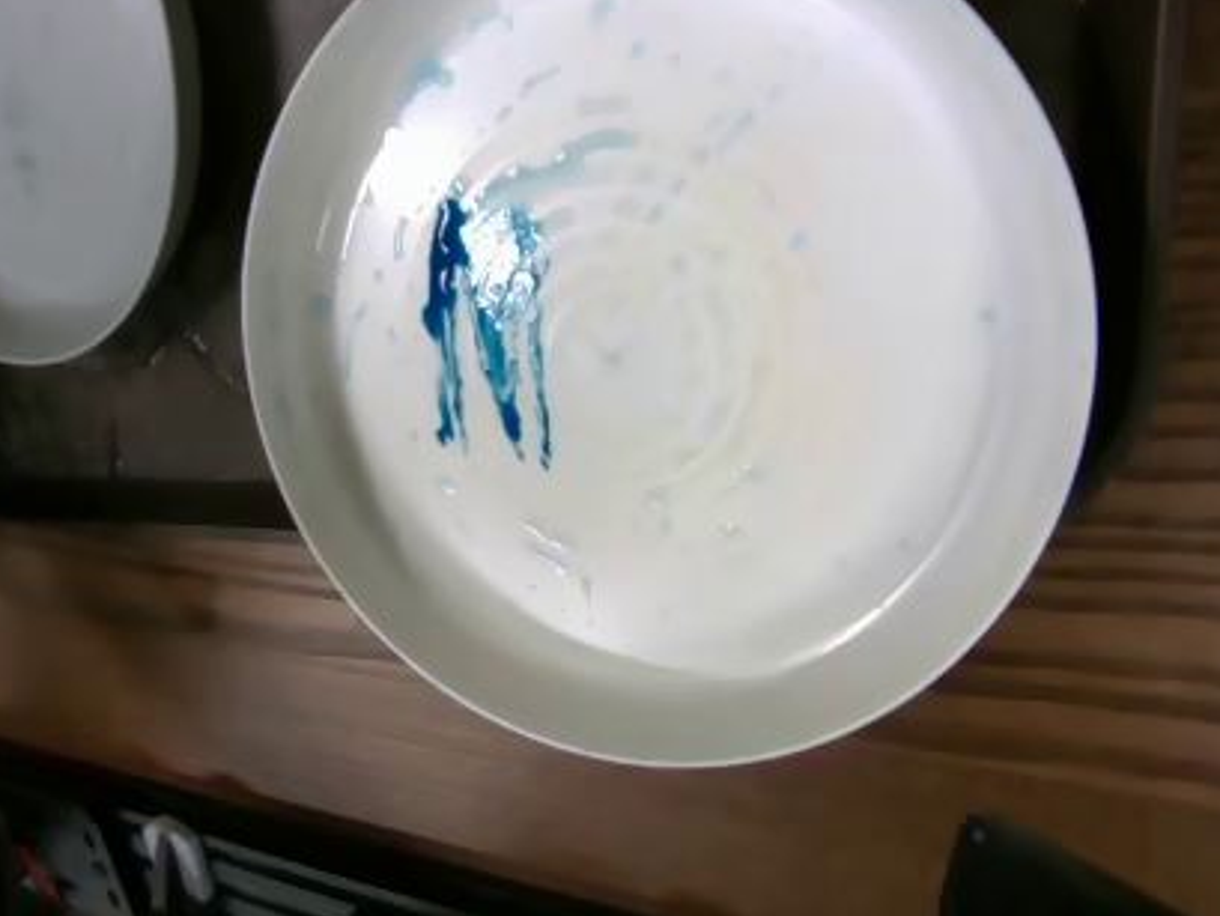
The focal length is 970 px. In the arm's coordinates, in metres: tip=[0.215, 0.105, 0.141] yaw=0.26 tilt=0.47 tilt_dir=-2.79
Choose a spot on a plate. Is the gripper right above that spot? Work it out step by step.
Plate: pixel (672, 326)
Spot straight below the gripper: (779, 401)
Error right in the image: about -0.026 m
Error up in the image: about 0.012 m
Image right, in the arm's axes = (cos(yaw), sin(yaw)) = (cos(0.26), sin(0.26)) = (0.966, 0.257)
Image up, in the arm's axes = (-sin(yaw), cos(yaw)) = (-0.257, 0.966)
Move = error right * image right + error up * image up = -0.026 * (0.966, 0.257) + 0.012 * (-0.257, 0.966) = (-0.028, 0.005) m
Goal = tip + move = (0.215, 0.105) + (-0.028, 0.005) = (0.187, 0.110) m
Length of the move = sqrt((-0.028)^2 + 0.005^2) = 0.028 m
Lined up (within 0.02 m)? 0.028 >= 0.02, so no
